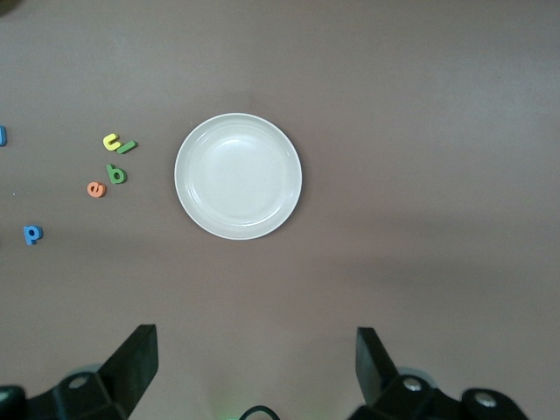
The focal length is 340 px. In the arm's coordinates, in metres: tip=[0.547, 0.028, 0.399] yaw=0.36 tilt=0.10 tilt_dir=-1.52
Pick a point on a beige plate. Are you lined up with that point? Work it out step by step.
Beige plate: at (238, 176)
Spot straight below the gripper: (280, 197)
Offset right in the picture ~ -0.068 m
Offset up in the picture ~ 0.036 m
Picture right, in the arm's axes = (cos(yaw), sin(yaw)) = (cos(0.36), sin(0.36)) = (0.936, 0.352)
Picture up, in the arm's axes = (-sin(yaw), cos(yaw)) = (-0.352, 0.936)
Move = offset right * picture right + offset up * picture up = -0.068 * (0.936, 0.352) + 0.036 * (-0.352, 0.936) = (-0.076, 0.010) m
Target = tip + move = (0.547, 0.028) + (-0.076, 0.010) = (0.471, 0.038) m
Length of the move = sqrt((-0.076)**2 + 0.010**2) = 0.077 m
Lined up (within 0.02 m)? 0.077 >= 0.02, so no
